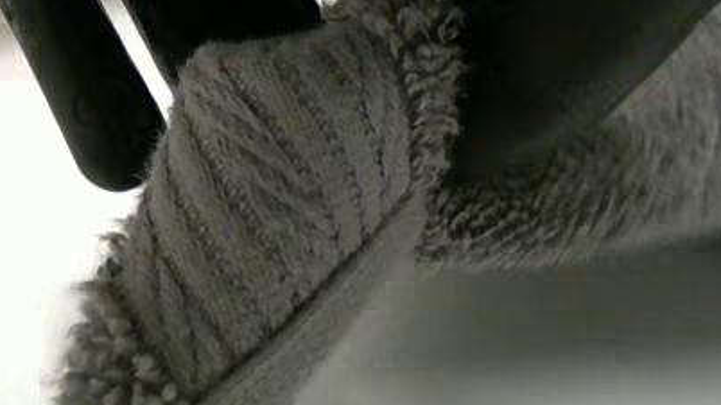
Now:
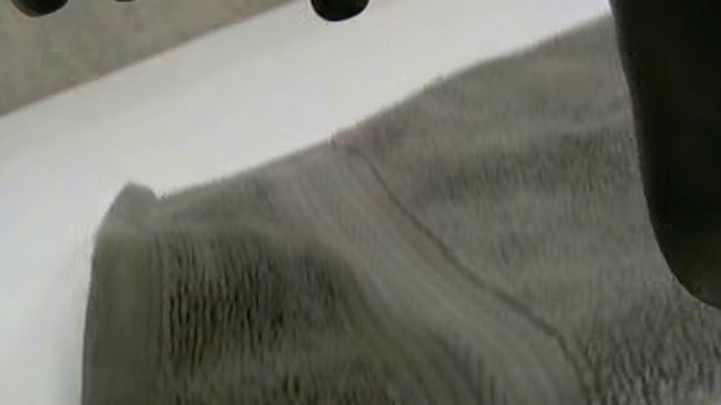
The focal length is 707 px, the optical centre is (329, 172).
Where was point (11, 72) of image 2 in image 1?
out of view
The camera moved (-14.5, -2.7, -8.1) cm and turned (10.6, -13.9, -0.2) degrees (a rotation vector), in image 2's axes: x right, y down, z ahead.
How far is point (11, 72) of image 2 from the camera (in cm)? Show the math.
Match in image 1: out of view, so can't triangulate
Depth by eye ≈ 63.1 cm
